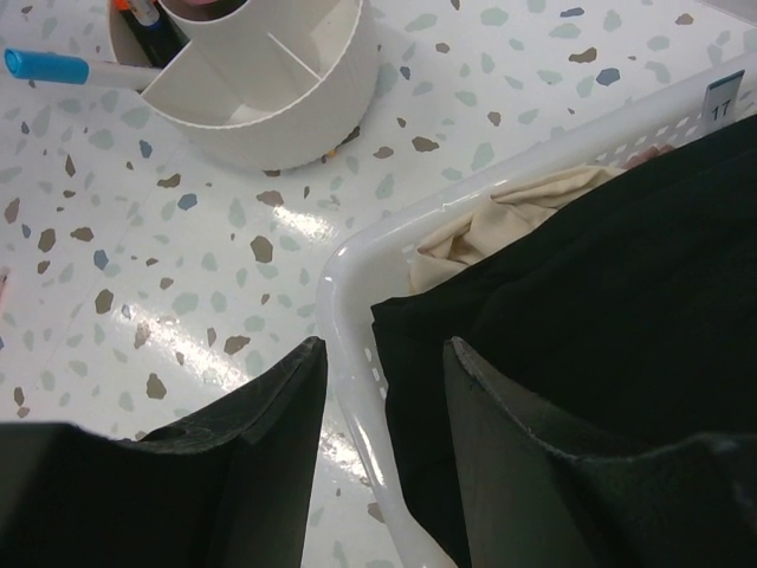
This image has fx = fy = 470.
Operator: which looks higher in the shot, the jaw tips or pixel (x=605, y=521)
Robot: The jaw tips are higher in the shot.
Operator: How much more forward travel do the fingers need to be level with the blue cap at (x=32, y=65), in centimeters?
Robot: About 12.5 centimeters, forward only.
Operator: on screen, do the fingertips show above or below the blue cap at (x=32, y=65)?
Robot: In the frame, the fingertips are below the blue cap at (x=32, y=65).
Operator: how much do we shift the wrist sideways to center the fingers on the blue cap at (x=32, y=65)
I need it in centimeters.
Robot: Close to 15.6 centimeters to the left.
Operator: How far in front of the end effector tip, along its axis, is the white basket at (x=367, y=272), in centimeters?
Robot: The white basket at (x=367, y=272): 6.9 centimeters.
